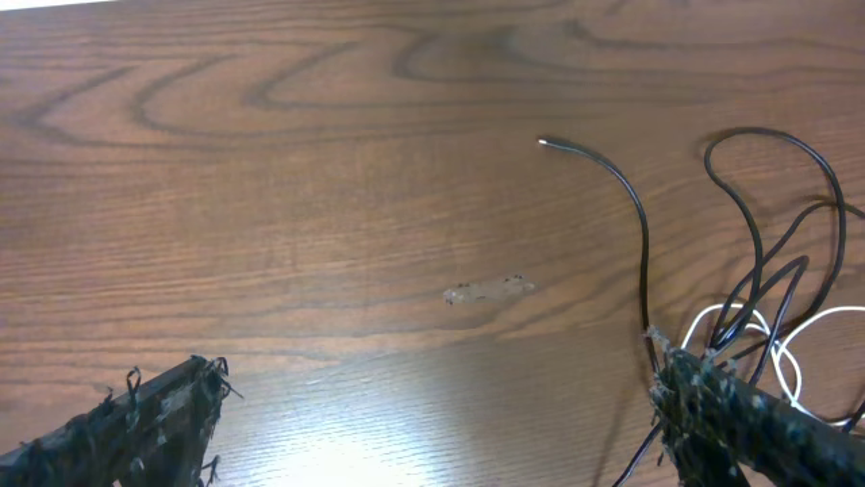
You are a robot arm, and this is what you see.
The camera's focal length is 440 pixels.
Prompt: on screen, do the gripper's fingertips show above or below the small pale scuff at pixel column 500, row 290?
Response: Below.

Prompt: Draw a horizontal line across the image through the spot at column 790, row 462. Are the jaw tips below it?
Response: No.

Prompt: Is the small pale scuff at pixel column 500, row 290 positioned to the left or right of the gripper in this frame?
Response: Right.

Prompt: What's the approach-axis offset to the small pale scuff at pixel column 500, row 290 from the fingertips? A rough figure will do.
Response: 271 millimetres.

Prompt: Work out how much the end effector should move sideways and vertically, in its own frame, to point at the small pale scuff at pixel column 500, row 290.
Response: Right 63 millimetres; down 133 millimetres.

